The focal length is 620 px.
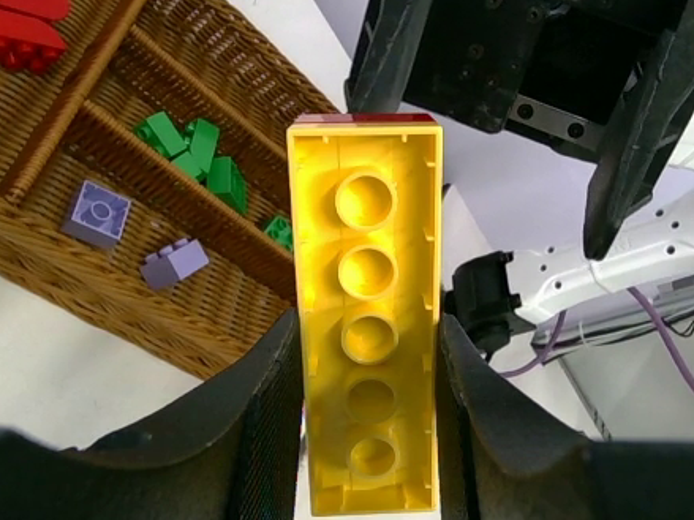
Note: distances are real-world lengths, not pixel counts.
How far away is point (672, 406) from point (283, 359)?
1.087 m

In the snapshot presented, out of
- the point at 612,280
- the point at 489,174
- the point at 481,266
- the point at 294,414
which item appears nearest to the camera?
the point at 294,414

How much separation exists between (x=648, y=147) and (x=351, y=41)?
0.722m

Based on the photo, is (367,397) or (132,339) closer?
(367,397)

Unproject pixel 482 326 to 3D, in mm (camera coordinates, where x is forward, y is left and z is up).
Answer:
(594, -133, -65)

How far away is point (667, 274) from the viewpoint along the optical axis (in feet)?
1.682

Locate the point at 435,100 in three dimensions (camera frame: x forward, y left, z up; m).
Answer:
(0.221, -0.032, 0.058)

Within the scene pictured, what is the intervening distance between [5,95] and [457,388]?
41.2cm

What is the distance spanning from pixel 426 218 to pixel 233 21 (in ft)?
1.513

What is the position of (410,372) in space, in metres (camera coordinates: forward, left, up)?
(0.144, -0.015, -0.026)

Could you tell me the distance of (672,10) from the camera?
7.12 inches

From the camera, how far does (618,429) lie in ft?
3.590

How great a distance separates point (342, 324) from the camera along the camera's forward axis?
14.0cm

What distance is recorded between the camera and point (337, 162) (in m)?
0.128

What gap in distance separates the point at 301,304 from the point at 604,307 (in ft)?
2.853

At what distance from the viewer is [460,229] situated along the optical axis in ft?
2.868

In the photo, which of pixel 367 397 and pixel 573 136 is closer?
pixel 367 397

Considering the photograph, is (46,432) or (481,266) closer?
(46,432)

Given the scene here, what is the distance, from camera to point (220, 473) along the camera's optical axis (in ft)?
0.244

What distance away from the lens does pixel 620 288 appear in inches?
21.50

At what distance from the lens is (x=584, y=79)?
0.213 metres

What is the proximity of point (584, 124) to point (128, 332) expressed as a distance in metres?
0.322

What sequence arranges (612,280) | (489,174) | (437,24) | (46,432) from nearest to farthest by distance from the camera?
(437,24) < (46,432) < (612,280) < (489,174)
